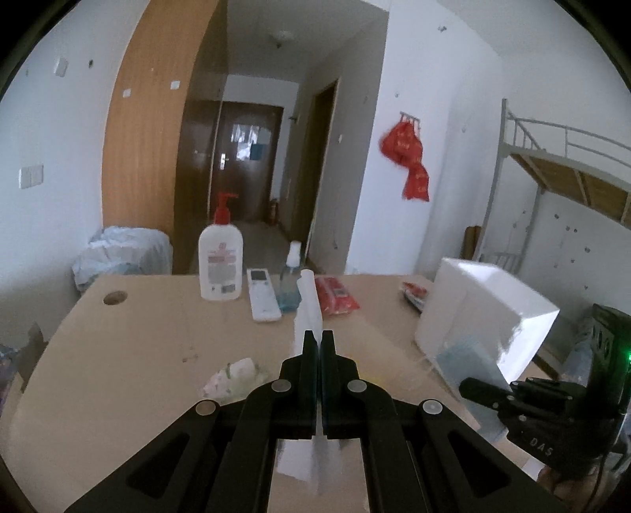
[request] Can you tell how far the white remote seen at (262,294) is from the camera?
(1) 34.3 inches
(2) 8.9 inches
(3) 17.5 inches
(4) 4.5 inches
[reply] (3)
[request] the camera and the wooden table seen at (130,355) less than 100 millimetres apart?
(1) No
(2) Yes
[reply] (1)
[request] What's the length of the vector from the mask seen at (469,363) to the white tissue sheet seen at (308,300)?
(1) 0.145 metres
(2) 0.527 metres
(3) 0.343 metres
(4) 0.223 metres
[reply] (1)
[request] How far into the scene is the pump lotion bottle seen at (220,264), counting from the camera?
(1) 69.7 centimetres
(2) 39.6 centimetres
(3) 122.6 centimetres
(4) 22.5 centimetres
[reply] (2)
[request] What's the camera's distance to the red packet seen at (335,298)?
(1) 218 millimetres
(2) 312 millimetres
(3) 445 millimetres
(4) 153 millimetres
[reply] (3)
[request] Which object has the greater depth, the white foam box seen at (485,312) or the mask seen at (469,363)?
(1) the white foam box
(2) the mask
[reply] (1)
